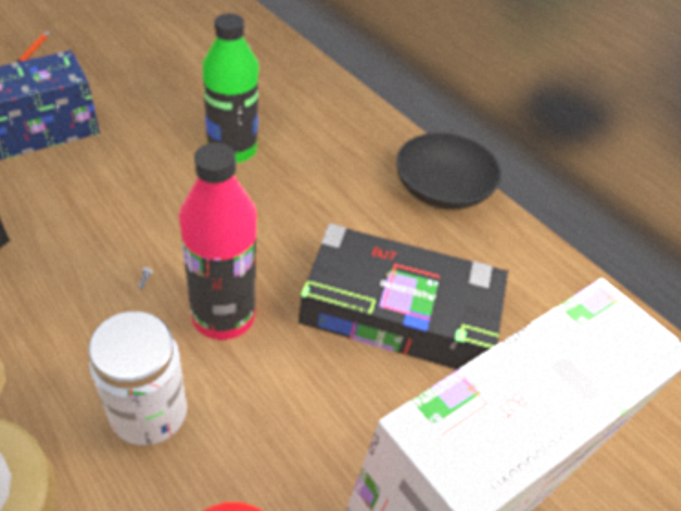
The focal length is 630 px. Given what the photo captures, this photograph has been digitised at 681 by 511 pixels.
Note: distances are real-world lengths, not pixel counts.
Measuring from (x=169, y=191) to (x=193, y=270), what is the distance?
21.8cm

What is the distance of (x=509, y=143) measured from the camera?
79.3 cm

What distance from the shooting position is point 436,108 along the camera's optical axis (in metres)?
0.865

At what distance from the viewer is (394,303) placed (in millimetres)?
573

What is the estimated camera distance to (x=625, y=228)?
2.354 feet

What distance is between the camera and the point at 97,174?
0.705 m

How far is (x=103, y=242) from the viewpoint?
0.640 m

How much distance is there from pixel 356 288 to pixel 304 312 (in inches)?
2.06

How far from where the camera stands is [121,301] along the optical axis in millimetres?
594

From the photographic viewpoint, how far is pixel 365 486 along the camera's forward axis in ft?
1.139

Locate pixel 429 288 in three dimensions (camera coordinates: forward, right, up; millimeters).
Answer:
(589, 79, -31)

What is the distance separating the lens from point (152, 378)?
432mm

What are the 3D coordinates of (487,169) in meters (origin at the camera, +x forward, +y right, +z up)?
(0.750, 0.164, 0.095)

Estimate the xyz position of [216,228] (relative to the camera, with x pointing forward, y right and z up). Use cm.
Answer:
(47.4, -9.4, 2.0)
